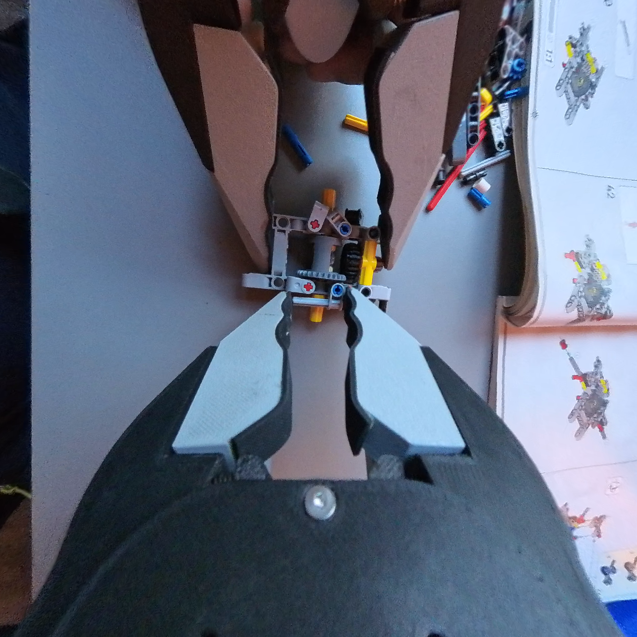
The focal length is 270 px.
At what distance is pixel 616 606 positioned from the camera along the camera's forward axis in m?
0.241

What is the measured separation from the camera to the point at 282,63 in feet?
0.501

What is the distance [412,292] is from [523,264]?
3.50 inches

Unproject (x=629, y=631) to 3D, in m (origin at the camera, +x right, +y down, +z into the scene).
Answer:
(0.262, 0.264, 0.225)

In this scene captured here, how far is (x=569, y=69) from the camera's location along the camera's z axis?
0.176 m

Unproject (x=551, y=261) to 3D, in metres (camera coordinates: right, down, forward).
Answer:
(0.144, -0.035, 0.166)

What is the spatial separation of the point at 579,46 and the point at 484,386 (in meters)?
0.237

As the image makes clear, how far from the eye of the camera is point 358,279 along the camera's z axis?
15.1 cm

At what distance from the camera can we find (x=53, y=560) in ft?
0.509

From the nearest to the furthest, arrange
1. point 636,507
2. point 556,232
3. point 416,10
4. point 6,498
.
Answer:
point 416,10 < point 556,232 < point 636,507 < point 6,498

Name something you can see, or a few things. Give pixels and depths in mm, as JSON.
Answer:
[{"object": "assembly", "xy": [320, 255], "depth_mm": 147}, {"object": "red axle", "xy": [450, 180], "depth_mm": 173}, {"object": "thin grey axle", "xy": [315, 301], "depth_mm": 147}]

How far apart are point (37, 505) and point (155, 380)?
0.309 feet

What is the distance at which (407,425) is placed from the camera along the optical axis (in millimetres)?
68

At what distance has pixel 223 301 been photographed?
160mm

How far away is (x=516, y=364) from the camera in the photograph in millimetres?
197

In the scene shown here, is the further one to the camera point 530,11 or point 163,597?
point 530,11

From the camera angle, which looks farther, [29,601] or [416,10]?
[29,601]

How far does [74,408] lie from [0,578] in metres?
1.223
